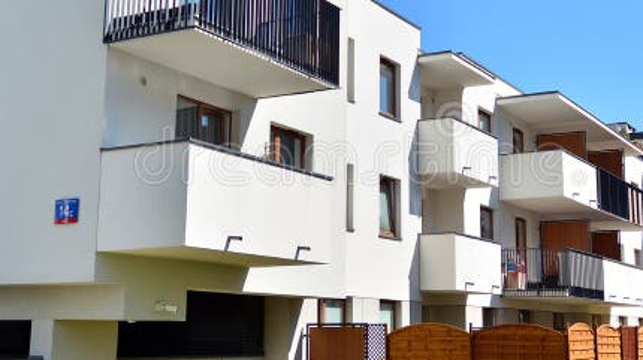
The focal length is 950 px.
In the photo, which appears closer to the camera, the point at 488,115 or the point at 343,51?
the point at 343,51

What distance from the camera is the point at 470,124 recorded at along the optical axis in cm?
2536

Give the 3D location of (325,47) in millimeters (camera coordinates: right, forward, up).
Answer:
(67, 16604, 2341)

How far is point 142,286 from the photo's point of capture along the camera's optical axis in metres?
14.0

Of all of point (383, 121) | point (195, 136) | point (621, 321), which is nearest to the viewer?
point (195, 136)

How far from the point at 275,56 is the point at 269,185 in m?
2.12

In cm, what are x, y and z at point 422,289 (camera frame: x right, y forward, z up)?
(249, 2343, -269)

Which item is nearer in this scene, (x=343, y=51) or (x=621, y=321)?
(x=343, y=51)

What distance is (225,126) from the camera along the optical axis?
16731mm

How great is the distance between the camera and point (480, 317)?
25.6 metres

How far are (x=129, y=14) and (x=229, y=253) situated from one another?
3785 mm

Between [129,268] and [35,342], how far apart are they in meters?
1.82

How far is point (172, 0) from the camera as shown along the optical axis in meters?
14.1

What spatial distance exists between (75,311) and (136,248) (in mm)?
1594

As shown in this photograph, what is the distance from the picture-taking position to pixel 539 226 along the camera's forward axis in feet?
104

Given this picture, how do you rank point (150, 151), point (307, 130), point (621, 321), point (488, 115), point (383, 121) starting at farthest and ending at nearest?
point (621, 321) > point (488, 115) > point (383, 121) > point (307, 130) > point (150, 151)

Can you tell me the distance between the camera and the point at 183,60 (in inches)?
580

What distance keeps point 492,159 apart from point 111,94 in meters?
14.5

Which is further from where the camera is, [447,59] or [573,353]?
[447,59]

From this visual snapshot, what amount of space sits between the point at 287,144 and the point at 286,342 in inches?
153

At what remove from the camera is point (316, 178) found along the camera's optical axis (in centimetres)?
1611

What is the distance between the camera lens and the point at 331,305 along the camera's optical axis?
20.5 meters

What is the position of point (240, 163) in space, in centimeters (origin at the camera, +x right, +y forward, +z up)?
(-121, 1413, 25)
